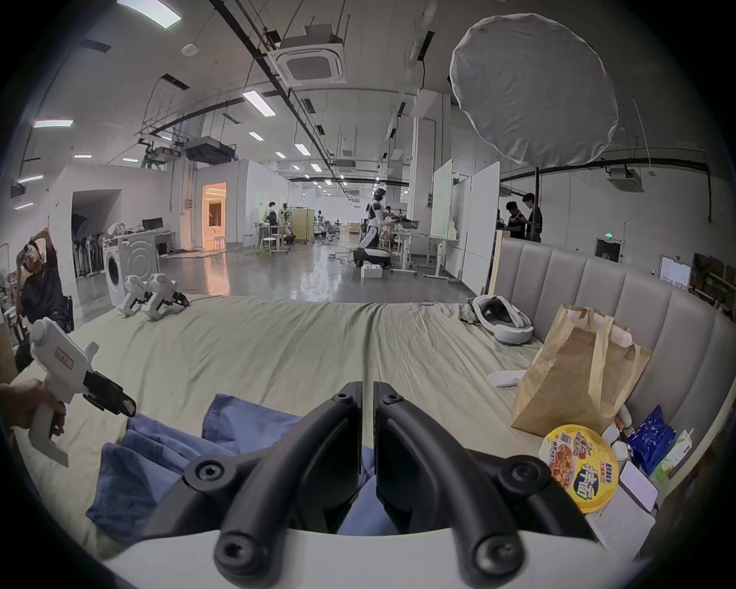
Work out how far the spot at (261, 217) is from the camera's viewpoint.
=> 643.1 cm
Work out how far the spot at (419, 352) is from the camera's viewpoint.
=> 59.8 cm
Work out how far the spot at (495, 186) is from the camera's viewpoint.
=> 215.7 cm
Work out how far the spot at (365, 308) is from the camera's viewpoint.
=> 90.0 cm
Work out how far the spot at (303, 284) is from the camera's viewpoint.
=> 311.2 cm
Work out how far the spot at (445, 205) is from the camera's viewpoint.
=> 361.8 cm
